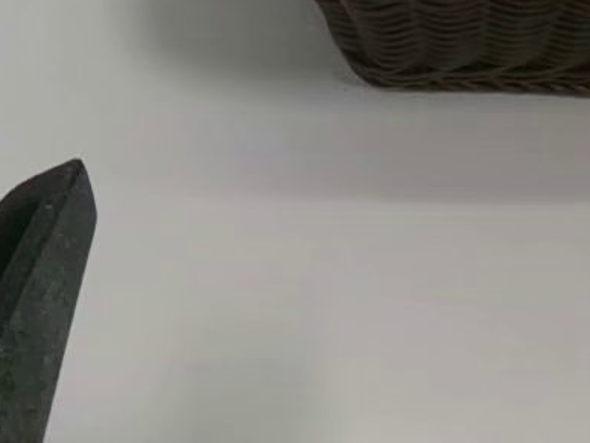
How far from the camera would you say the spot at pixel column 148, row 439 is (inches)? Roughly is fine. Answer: 12 inches
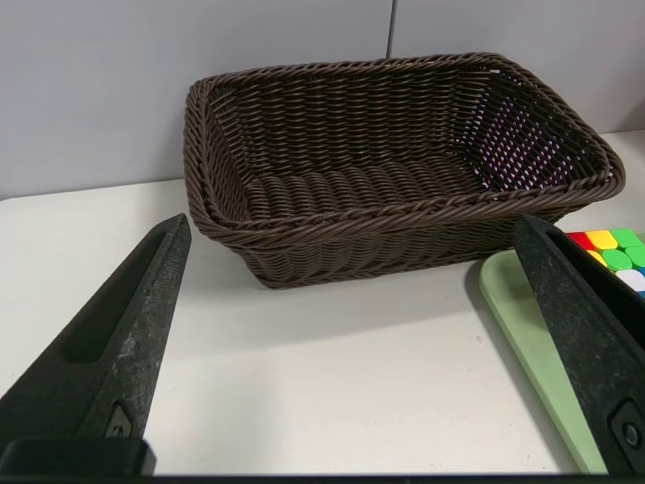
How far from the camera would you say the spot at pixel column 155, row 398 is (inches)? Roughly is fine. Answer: 11 inches
